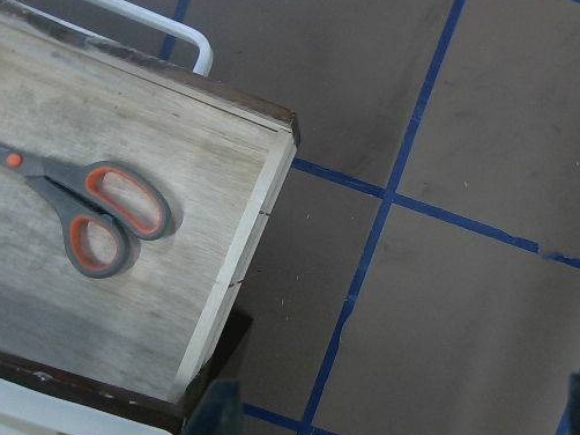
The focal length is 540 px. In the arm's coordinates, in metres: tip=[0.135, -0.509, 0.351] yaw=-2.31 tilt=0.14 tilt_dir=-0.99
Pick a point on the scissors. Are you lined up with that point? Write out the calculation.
Scissors: pixel (71, 187)
Spot straight below the gripper: (366, 263)
Gap right in the image ≈ -0.214 m
Gap up in the image ≈ 0.073 m
Image right, in the arm's axes = (cos(yaw), sin(yaw)) = (cos(-2.31), sin(-2.31)) = (-0.674, -0.739)
Image up, in the arm's axes = (-sin(yaw), cos(yaw)) = (0.739, -0.674)
Move = gap right × image right + gap up × image up = -0.214 × (-0.674, -0.739) + 0.073 × (0.739, -0.674) = (0.198, 0.109) m
Goal = tip + move = (0.135, -0.509) + (0.198, 0.109) = (0.333, -0.400) m
Distance to move = √(0.198² + 0.109²) = 0.226 m
Lined up (within 0.02 m)? 0.226 ≥ 0.02, so no
